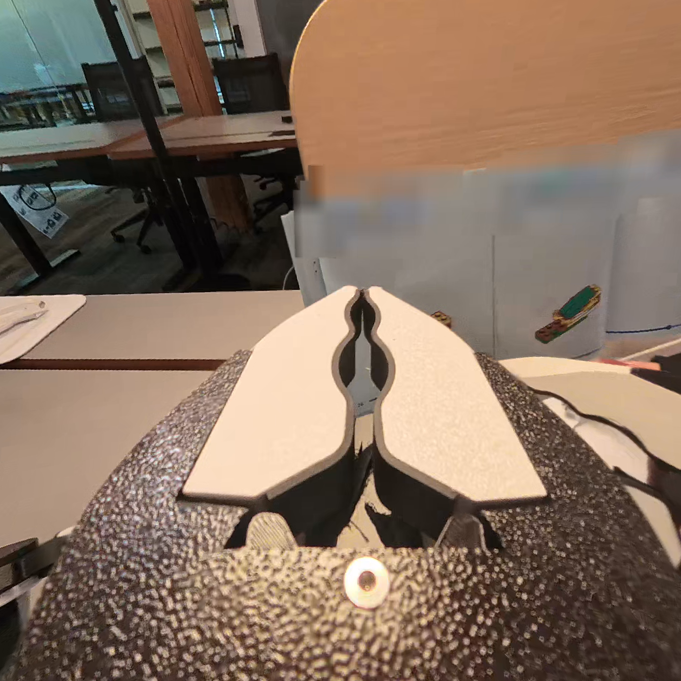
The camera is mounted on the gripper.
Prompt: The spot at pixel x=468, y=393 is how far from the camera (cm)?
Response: About 8.3 cm.

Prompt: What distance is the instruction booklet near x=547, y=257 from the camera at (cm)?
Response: Roughly 20.6 cm from the viewpoint.

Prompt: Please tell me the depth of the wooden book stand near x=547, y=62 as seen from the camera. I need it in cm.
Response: Estimated at 18.2 cm.

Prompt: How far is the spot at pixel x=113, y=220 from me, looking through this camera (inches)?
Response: Its depth is about 127.4 in.

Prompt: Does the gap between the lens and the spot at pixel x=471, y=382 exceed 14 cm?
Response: no

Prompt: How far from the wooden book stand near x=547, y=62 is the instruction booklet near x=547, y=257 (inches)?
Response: Looks like 4.0 in.

